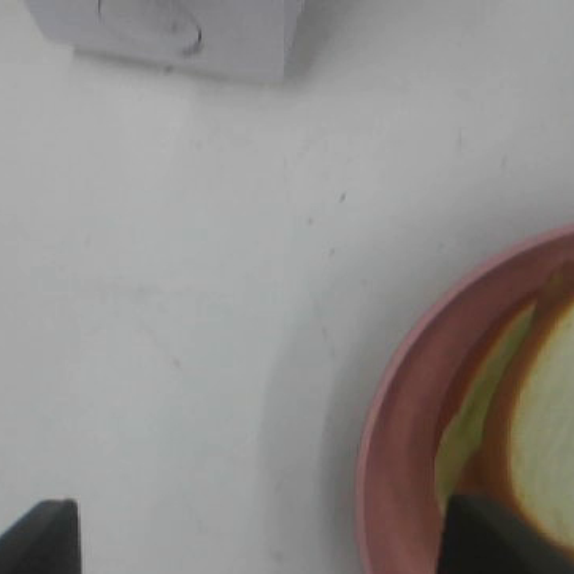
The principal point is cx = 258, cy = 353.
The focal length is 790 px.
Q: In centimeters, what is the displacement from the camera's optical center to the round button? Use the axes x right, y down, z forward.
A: [-3.5, -11.2, 27.2]
